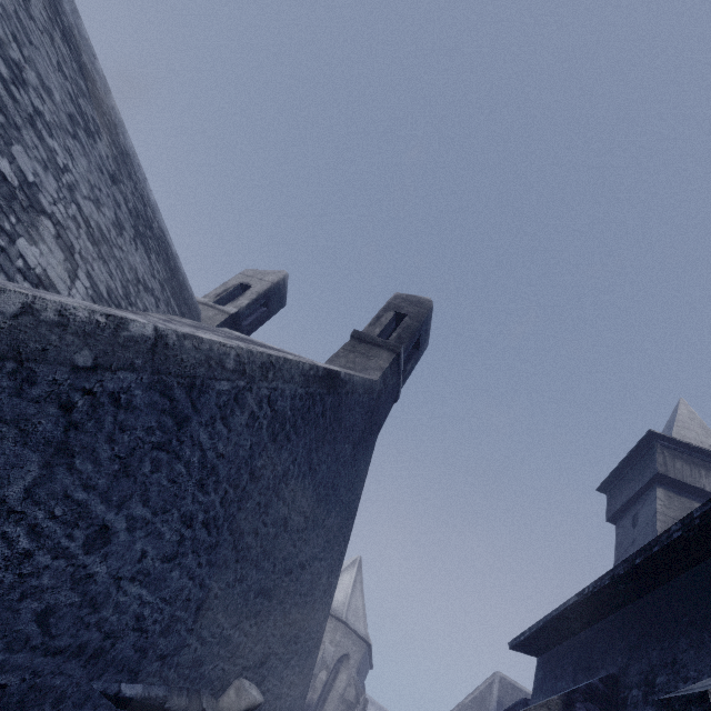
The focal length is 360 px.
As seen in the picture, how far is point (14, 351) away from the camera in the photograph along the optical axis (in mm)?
1666

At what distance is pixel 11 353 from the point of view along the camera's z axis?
5.44 ft

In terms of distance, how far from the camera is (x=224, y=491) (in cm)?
367

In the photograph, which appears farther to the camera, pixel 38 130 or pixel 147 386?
pixel 38 130

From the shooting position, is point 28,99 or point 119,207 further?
point 119,207

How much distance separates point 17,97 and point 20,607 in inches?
195

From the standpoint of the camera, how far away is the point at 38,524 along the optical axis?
205 cm

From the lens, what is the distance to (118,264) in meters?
5.52

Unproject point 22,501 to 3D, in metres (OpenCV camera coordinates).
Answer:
(-1.81, 0.79, 1.93)

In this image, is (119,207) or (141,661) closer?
(141,661)

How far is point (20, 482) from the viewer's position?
1.89 metres

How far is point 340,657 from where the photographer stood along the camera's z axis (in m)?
22.6

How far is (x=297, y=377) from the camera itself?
13.9 ft

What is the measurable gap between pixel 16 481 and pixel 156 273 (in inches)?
250

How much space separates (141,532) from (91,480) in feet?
2.69

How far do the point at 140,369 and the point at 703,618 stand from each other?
21.6ft

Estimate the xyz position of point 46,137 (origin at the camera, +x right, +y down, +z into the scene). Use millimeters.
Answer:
(-3723, -2627, 4277)

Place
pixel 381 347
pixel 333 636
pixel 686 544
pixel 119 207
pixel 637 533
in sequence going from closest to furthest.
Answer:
1. pixel 686 544
2. pixel 119 207
3. pixel 381 347
4. pixel 637 533
5. pixel 333 636

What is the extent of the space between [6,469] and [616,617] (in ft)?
28.3

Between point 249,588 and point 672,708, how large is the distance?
4.67m

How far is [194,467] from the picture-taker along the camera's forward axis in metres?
3.11

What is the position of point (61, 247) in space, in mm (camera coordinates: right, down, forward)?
(-3348, -1234, 4051)

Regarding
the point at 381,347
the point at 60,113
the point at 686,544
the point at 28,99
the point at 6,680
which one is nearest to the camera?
the point at 6,680
